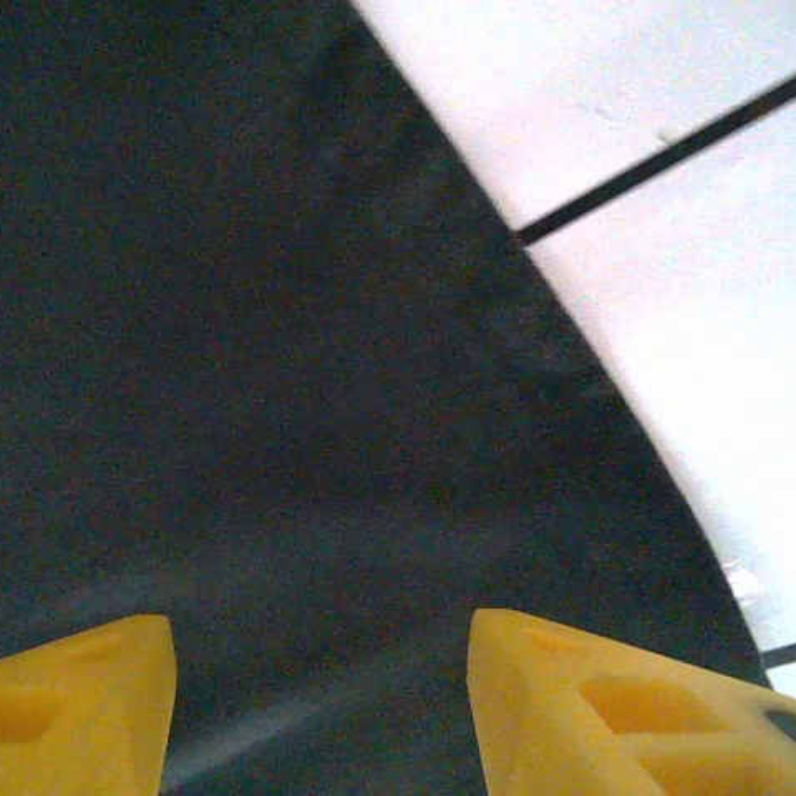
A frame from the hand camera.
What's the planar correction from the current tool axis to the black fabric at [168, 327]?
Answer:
left by 3.5 cm, up by 2.0 cm
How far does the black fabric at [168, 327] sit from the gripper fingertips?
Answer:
8.7 cm
